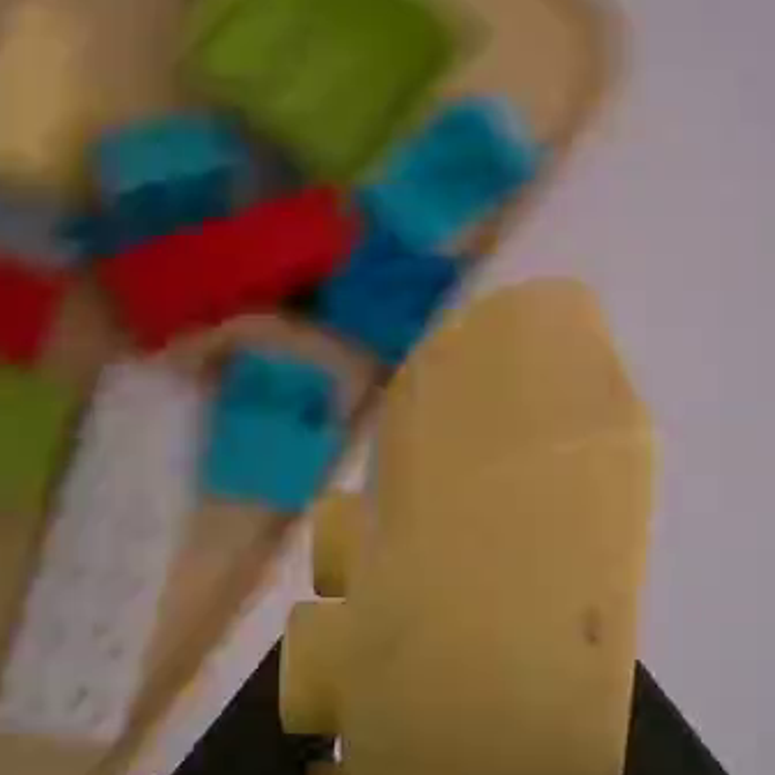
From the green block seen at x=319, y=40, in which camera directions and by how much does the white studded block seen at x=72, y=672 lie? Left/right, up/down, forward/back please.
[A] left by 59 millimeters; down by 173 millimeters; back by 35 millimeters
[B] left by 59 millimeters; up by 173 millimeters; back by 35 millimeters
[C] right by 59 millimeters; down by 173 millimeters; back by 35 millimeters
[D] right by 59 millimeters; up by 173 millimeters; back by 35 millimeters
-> A
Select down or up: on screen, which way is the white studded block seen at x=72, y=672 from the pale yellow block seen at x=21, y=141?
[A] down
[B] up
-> A
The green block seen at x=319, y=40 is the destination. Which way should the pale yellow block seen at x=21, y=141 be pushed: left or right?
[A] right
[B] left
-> A
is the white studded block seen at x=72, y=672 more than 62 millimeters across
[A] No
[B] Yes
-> A
